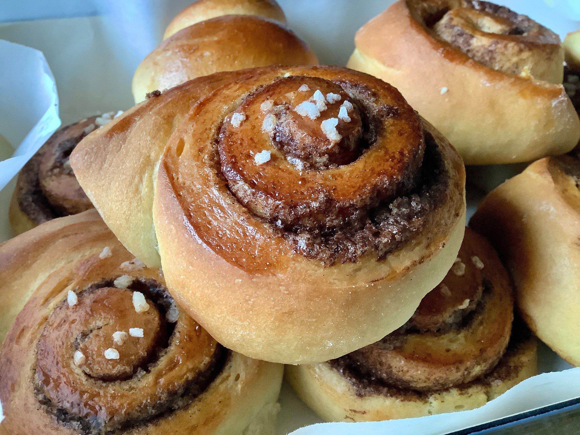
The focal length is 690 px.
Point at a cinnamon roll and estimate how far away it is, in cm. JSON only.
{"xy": [282, 206], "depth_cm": 18.3}
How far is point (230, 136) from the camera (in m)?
0.198
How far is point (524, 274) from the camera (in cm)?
24.6
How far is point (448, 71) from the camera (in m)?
0.264
